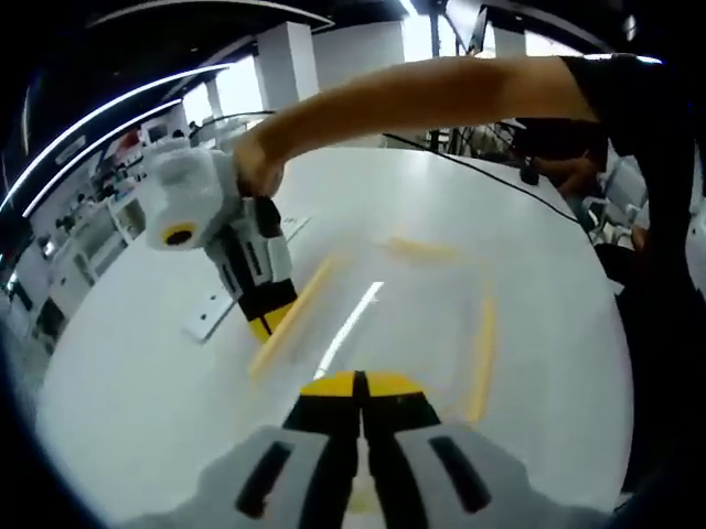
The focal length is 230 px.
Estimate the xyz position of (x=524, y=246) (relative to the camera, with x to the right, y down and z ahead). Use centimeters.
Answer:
(27.2, -2.9, 30.6)

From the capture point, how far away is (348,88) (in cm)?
15.8

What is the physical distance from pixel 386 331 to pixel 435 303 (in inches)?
2.60

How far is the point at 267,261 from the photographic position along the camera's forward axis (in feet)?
0.53

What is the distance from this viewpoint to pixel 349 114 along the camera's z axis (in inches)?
6.61

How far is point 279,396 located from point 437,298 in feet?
0.66

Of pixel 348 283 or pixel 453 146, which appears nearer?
pixel 348 283

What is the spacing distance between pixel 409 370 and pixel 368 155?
636 millimetres

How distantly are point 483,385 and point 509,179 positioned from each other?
560 mm

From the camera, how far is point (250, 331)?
24.4cm

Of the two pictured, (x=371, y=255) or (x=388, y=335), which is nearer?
(x=388, y=335)

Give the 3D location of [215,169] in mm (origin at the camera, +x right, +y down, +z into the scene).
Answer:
(-105, -71, 139)

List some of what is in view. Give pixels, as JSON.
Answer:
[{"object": "white round table", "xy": [132, 375]}, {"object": "long yellow plastic latch", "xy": [292, 319]}]

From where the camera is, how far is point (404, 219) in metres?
0.38

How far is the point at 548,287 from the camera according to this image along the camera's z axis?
24.1 centimetres

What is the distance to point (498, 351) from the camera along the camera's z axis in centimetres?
19.6

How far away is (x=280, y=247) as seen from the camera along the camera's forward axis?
168mm

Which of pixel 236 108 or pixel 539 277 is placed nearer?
pixel 539 277
